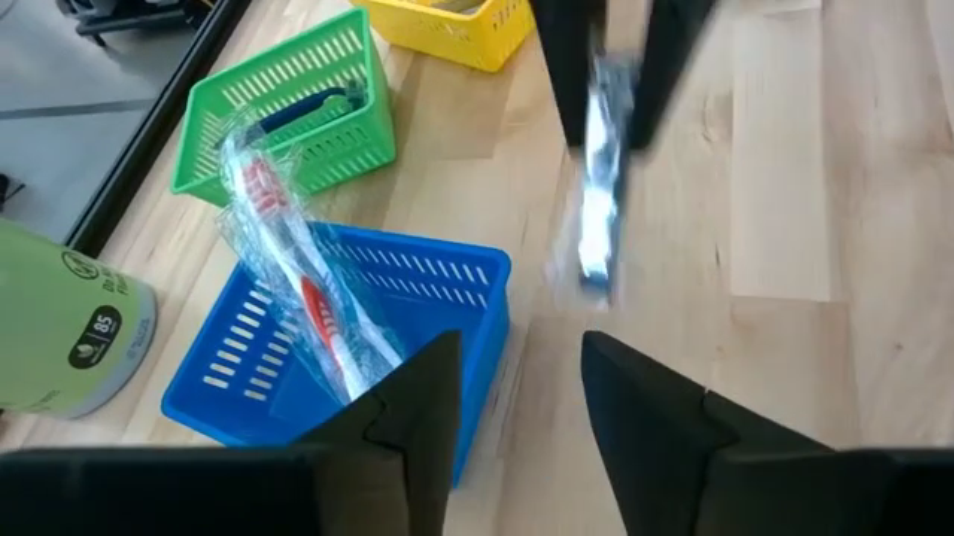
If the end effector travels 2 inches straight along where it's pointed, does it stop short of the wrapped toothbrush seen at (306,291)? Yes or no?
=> yes
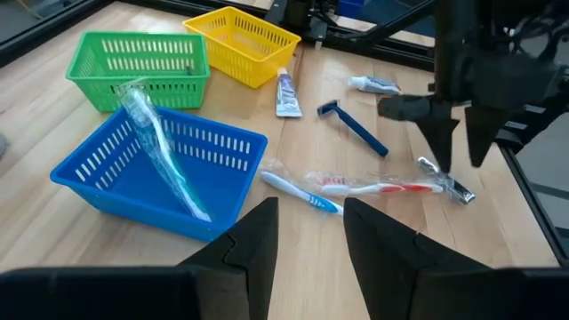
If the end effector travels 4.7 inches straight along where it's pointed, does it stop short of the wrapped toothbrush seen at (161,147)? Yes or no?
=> yes
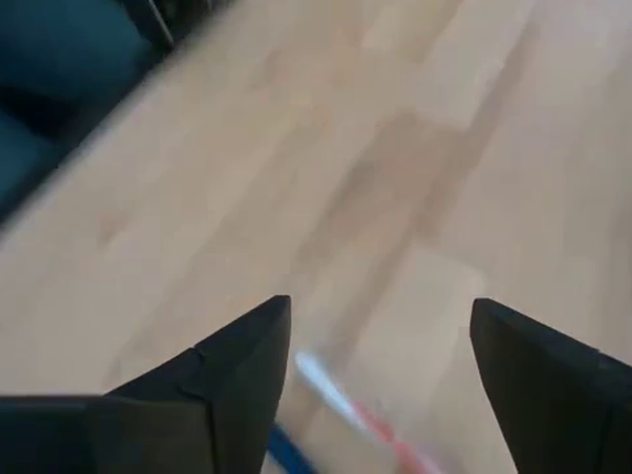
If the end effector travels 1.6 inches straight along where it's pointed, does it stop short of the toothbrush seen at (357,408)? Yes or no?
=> yes
